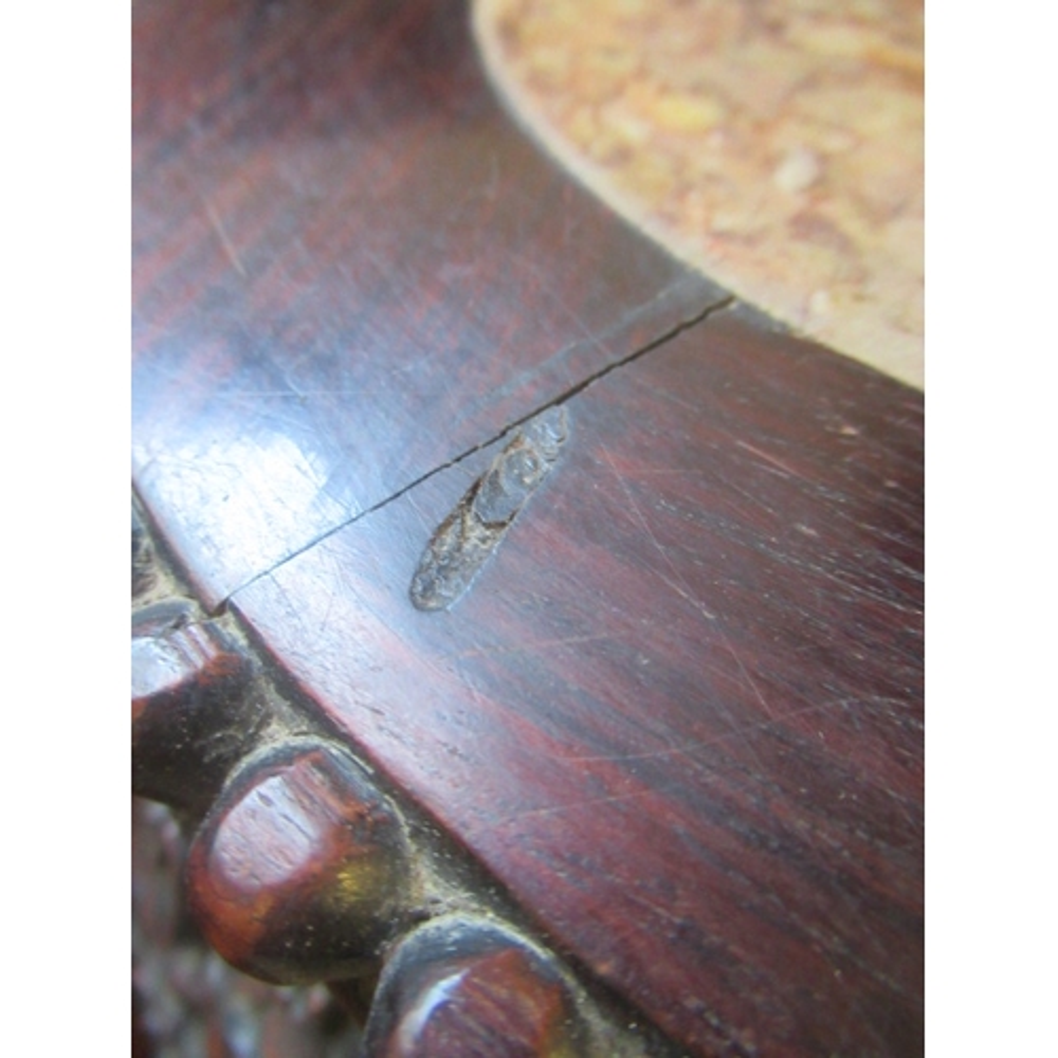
Determine whether the carved bead located at 299,868 is narrower than 1 inch.
yes

What's the camera's distance to the carved bead located at 299,868? Roughly is fine. Say it as you would aloud.
three inches

